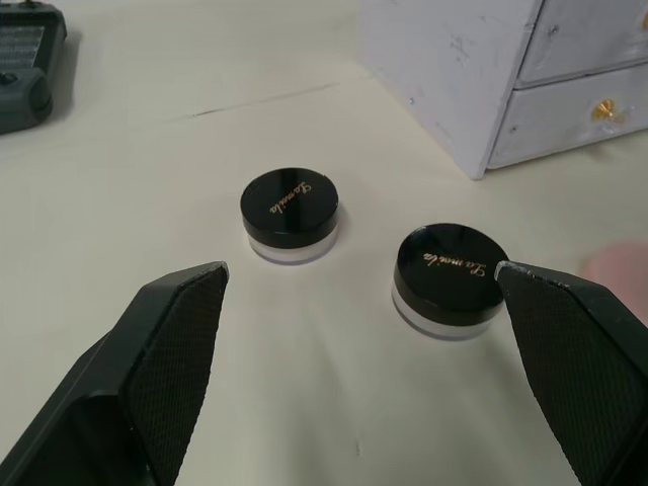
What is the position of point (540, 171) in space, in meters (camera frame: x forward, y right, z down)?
(0.262, 0.145, -0.045)

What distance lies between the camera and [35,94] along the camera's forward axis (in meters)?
0.303

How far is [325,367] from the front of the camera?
17.2cm

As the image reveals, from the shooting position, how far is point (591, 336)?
0.221 feet

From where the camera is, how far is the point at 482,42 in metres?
0.220

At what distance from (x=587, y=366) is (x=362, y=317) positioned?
0.124 m

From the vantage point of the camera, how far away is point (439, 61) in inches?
10.30

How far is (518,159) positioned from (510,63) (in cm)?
6.9

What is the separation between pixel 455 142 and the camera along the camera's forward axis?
0.895ft

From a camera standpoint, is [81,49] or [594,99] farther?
[81,49]

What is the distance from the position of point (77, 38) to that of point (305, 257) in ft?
1.358

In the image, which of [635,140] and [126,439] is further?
[635,140]

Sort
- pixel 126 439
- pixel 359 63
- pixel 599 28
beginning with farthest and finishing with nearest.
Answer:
pixel 359 63
pixel 599 28
pixel 126 439

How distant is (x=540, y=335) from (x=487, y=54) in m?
0.189

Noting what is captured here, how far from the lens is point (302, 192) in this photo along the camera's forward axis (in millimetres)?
219

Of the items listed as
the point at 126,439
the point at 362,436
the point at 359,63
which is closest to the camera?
the point at 126,439

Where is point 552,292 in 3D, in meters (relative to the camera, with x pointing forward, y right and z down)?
(0.079, 0.046, 0.010)

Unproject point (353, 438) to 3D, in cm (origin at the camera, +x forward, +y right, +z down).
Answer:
(15.2, 1.2, 7.7)

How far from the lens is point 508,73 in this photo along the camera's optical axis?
0.207 m

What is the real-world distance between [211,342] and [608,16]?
0.779 feet

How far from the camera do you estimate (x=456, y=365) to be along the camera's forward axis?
0.556ft

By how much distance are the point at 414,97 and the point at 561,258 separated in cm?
16.4

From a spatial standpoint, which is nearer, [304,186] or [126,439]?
[126,439]
